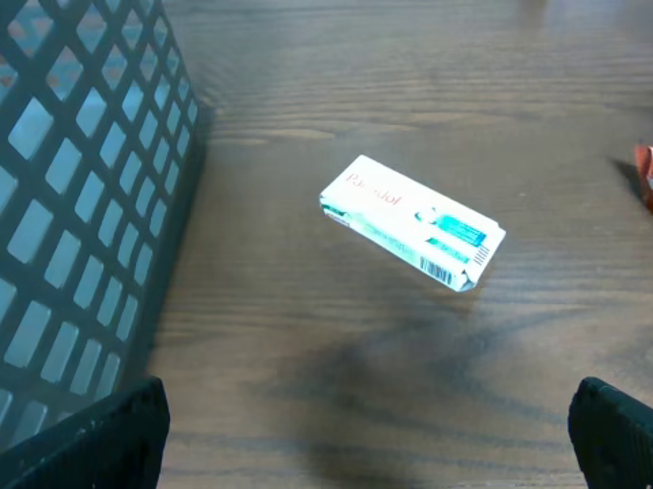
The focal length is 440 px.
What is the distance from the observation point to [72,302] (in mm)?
222

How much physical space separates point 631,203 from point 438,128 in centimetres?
16.6

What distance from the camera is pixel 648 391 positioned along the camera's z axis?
24.5 cm

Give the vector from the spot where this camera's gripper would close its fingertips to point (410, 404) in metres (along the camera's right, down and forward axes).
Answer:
(0.043, 0.064, 0.173)

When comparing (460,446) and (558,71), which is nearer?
(460,446)

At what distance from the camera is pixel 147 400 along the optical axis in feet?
0.298

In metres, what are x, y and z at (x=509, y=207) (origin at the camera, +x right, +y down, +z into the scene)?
(0.141, -0.029, 0.329)

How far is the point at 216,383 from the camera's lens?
296 millimetres

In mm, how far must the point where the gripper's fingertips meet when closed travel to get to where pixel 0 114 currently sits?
179

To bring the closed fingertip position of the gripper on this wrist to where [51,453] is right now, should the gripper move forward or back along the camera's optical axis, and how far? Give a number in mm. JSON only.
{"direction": "back", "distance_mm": 29}

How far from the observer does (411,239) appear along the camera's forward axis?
0.982 feet

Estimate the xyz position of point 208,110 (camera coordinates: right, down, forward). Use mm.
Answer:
(-113, -131, 444)

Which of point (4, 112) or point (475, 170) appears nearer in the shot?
point (4, 112)

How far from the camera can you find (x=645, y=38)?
40.2 cm

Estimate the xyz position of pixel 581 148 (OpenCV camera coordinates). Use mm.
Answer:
(211, -80, 346)

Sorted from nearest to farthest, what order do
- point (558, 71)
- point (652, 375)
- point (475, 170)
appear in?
point (652, 375) < point (475, 170) < point (558, 71)

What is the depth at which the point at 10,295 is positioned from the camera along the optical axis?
0.186 meters

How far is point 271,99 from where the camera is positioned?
17.22 inches

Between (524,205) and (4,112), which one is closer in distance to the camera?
(4,112)

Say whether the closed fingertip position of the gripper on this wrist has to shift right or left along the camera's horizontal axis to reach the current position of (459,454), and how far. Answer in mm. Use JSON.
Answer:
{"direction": "right", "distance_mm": 68}

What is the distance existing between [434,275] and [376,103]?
19.2 centimetres

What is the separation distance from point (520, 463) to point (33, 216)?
10.72 inches

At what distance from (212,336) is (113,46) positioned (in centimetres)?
18.6

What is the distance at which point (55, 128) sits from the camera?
209 mm

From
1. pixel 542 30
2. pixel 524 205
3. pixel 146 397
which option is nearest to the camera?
pixel 146 397

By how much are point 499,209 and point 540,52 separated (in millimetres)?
201

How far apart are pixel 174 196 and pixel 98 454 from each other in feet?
0.919
